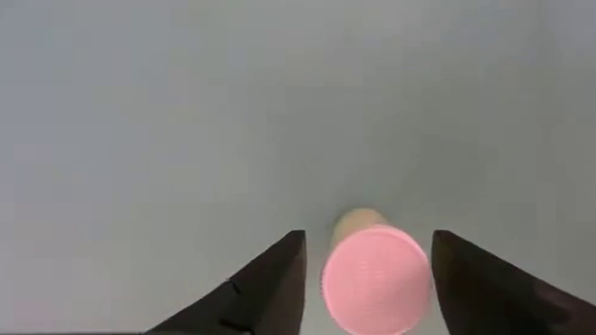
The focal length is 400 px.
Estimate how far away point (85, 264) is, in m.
0.146
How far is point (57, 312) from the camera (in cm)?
14.6
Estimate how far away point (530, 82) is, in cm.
14.5
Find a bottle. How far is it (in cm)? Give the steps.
Pixel: (375, 279)
Opposite edges: (322, 282), (429, 282)
Span in pixels = 429 − 322 = 107 px
Actual span ≈ 2.4 cm
Distance from the camera = focal length × actual span / span in pixels = 400 × 2.4 / 107 = 9.0 cm
